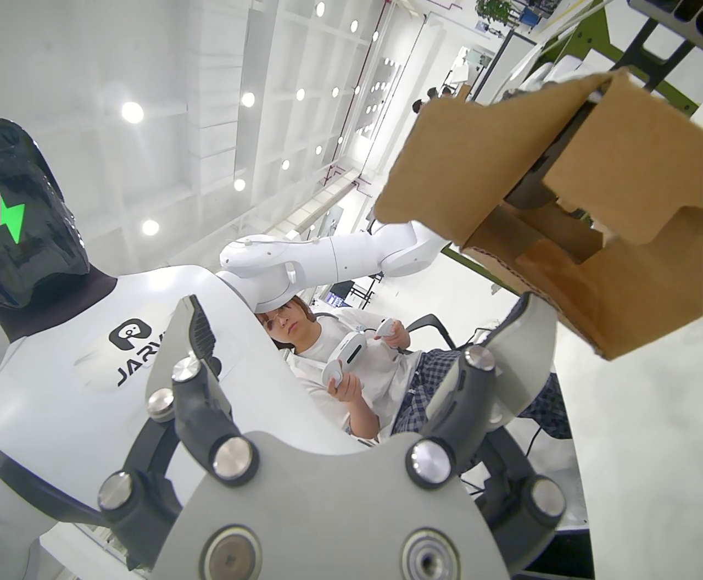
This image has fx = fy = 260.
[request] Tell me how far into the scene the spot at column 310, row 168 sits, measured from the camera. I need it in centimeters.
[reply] Somewhere near 627.2 cm.
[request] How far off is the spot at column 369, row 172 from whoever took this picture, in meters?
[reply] It's roughly 6.742 m from the lens.
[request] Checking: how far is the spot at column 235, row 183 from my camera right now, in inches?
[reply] It's about 190.4 in away.
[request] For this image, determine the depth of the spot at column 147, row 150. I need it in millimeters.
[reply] Roughly 3551 mm.
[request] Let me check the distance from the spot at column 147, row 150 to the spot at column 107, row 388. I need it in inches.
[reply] My estimate is 180.6 in.
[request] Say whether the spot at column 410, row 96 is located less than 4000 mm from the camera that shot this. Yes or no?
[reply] no
